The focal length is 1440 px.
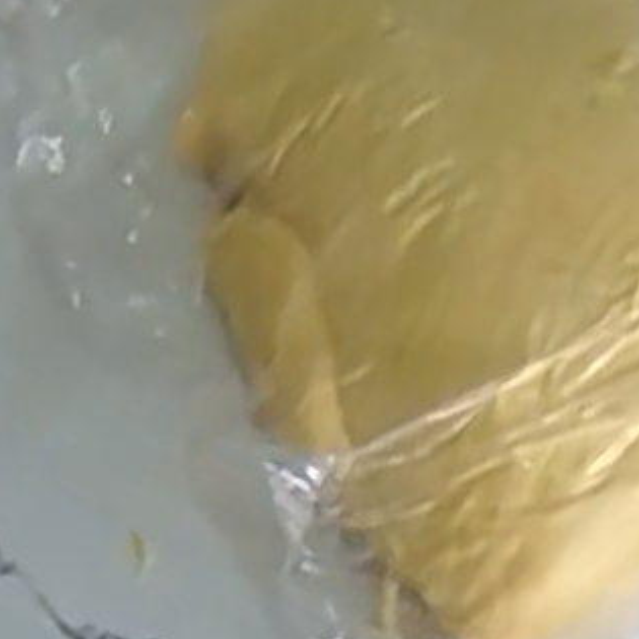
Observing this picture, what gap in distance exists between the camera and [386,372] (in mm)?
399

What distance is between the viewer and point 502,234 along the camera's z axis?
0.394m

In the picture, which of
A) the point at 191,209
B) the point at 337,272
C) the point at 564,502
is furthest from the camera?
the point at 191,209

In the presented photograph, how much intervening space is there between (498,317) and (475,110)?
0.065m

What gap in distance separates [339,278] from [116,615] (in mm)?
108

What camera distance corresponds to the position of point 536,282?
1.274 ft

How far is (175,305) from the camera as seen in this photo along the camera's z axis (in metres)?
0.447

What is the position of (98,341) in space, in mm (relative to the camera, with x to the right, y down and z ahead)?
(-66, 6, 445)

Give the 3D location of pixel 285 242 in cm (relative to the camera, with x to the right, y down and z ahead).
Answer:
(-1.0, -2.3, 42.9)

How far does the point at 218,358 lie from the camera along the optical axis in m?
0.436

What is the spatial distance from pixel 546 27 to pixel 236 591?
19.0 centimetres

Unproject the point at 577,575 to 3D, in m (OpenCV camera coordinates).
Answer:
(0.065, 0.065, 0.367)

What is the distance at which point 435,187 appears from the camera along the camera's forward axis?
1.337 ft

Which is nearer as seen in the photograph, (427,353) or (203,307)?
(427,353)

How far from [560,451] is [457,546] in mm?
36

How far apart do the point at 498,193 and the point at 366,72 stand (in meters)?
0.062

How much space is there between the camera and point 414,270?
0.403m

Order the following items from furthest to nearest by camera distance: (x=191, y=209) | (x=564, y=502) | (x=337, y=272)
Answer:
(x=191, y=209), (x=337, y=272), (x=564, y=502)

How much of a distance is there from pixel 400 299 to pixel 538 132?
6.3 centimetres

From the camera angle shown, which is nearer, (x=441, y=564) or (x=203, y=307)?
(x=441, y=564)

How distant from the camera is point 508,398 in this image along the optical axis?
0.379m

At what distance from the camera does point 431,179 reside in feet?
1.342
